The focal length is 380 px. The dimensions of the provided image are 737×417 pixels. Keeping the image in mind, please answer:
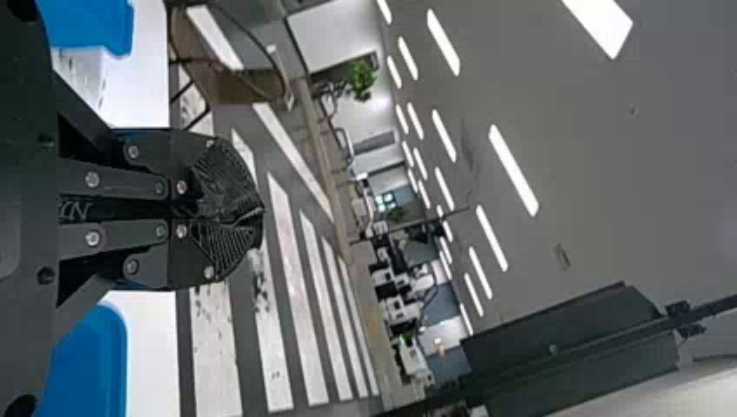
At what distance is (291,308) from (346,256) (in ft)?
11.979

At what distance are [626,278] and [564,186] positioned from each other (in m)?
0.989

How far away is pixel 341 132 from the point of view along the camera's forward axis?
28.395ft

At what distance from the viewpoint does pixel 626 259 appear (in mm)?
2948

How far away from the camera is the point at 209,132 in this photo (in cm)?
279.4

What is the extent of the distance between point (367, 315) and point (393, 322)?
264.2 cm

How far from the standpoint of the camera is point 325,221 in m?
6.178

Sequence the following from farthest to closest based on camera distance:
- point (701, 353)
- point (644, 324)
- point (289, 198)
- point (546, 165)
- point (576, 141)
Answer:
point (289, 198), point (546, 165), point (576, 141), point (701, 353), point (644, 324)

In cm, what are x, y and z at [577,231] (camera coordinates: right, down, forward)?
(194.4, 24.1, 358.9)

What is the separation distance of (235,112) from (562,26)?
2880 mm

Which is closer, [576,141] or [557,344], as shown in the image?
[557,344]

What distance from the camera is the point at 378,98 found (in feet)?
27.861

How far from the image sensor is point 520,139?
4.192 meters

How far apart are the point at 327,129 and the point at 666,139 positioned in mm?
7047

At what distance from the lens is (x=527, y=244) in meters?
5.009

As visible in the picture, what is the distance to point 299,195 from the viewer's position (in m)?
5.013

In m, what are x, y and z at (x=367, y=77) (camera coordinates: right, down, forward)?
(-0.150, -2.864, 8.332)

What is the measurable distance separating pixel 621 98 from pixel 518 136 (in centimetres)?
178.2

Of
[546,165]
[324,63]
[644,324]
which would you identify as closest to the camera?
[644,324]

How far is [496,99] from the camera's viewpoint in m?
4.478

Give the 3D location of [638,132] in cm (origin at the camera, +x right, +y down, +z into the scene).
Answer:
(169.4, -47.4, 239.9)

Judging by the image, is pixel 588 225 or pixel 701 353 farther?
pixel 588 225

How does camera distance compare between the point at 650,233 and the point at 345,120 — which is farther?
the point at 345,120
